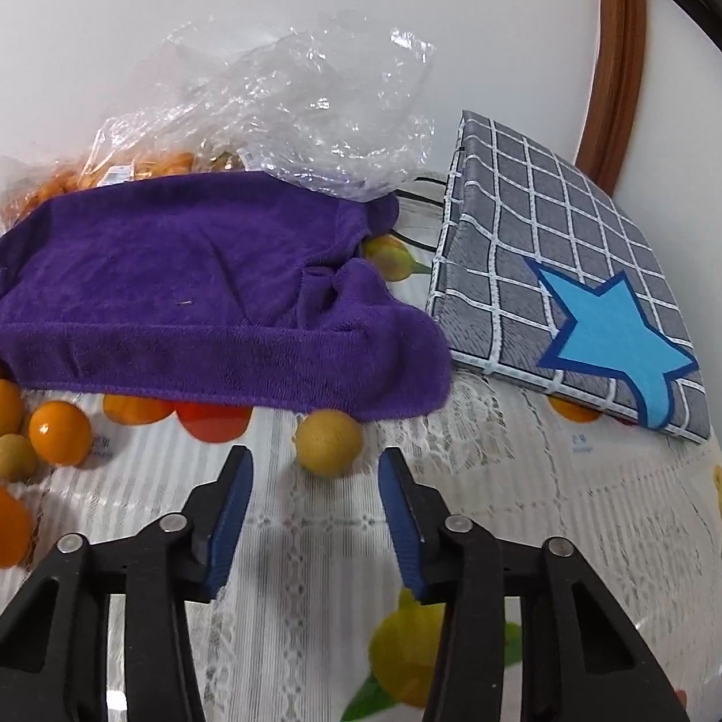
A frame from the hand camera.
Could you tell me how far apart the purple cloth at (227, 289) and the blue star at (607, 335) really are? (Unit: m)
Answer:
0.252
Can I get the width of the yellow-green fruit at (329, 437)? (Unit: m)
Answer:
0.026
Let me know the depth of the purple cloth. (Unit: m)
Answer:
0.211
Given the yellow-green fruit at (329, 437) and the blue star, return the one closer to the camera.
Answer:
yellow-green fruit
